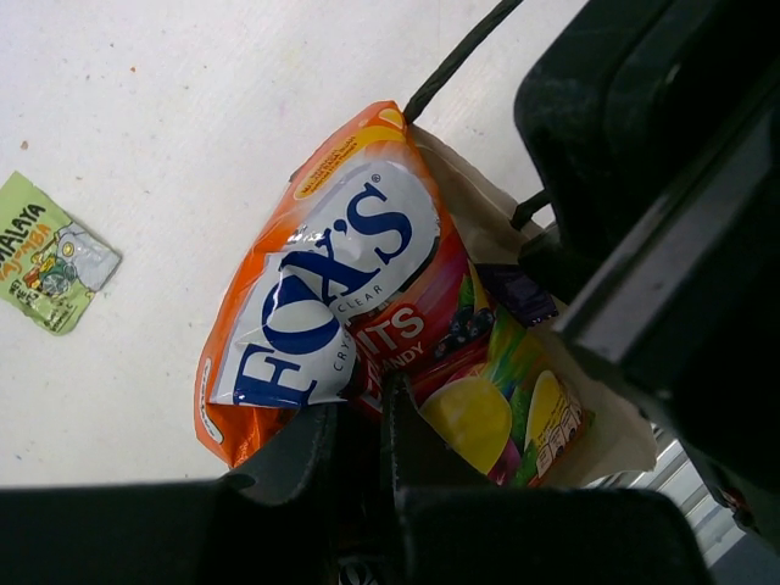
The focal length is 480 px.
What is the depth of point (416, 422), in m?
0.101
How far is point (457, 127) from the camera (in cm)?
33.2
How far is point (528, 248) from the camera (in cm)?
14.2
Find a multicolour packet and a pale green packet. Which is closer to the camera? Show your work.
Multicolour packet: at (356, 287), depth ≈ 12.1 cm
Pale green packet: at (55, 265), depth ≈ 35.5 cm
Depths: 12.1 < 35.5
Answer: multicolour packet
